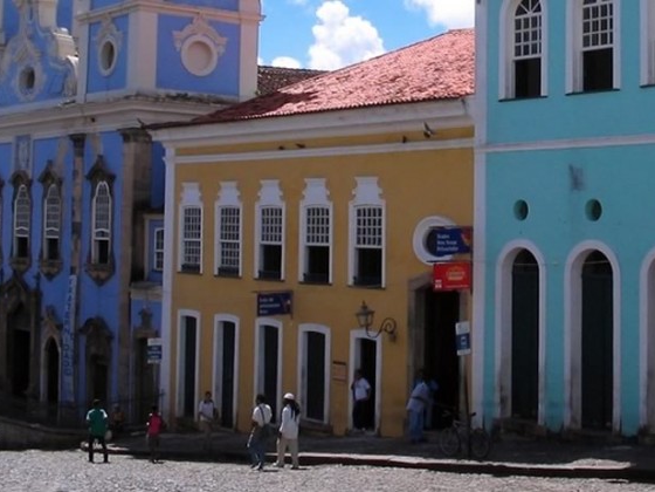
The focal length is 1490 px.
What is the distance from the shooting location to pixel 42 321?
3287cm

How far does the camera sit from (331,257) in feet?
75.7

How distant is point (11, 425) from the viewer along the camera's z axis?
104 feet

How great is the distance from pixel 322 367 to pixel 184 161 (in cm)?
537

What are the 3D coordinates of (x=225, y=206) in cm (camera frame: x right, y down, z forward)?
(-175, -67, 2561)

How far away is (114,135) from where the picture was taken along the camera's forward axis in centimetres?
3023

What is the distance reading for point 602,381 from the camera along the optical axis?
1870 centimetres

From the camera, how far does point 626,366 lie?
1827 cm

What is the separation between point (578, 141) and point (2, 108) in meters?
19.6

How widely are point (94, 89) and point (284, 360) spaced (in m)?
9.70

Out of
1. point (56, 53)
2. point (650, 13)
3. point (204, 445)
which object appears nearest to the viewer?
point (650, 13)

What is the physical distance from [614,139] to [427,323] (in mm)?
4502

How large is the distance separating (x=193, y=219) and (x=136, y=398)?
4.36 metres

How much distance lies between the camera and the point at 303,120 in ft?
75.7

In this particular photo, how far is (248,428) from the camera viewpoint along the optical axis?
25.1 meters

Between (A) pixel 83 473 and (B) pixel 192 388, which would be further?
(B) pixel 192 388

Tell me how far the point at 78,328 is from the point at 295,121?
9.75 m

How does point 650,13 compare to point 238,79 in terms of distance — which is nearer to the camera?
point 650,13

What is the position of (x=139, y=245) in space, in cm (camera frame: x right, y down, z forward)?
(-370, -1, 2956)

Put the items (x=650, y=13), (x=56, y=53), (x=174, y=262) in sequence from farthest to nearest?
(x=56, y=53) → (x=174, y=262) → (x=650, y=13)

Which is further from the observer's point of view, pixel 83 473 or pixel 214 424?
pixel 214 424

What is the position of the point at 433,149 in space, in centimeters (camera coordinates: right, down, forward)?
(149, -136, 2089)

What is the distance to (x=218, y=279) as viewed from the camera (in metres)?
25.9
